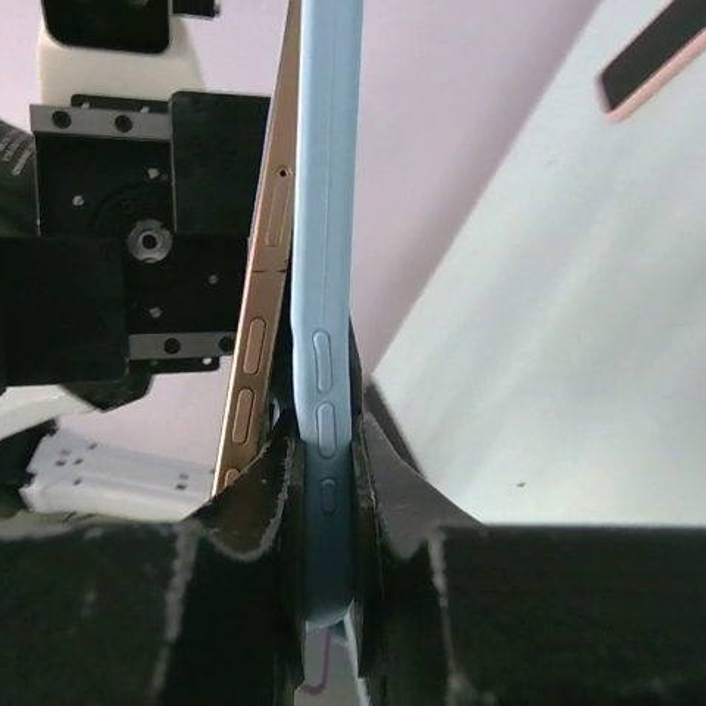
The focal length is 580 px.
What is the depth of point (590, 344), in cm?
43.3
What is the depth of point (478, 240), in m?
0.668
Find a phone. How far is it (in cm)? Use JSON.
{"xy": [686, 28], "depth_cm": 47.4}
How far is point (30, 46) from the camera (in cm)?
60.2
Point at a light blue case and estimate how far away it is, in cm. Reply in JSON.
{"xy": [333, 22], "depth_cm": 9.5}
